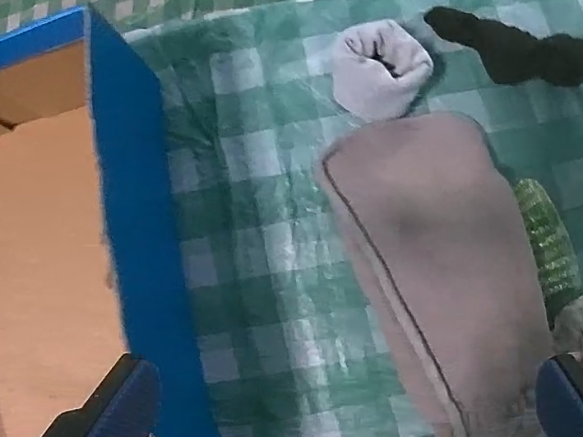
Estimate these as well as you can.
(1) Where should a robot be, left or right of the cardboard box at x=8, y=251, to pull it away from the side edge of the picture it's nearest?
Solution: right
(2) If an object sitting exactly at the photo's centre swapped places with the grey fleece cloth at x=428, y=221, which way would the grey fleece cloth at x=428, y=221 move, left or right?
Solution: left
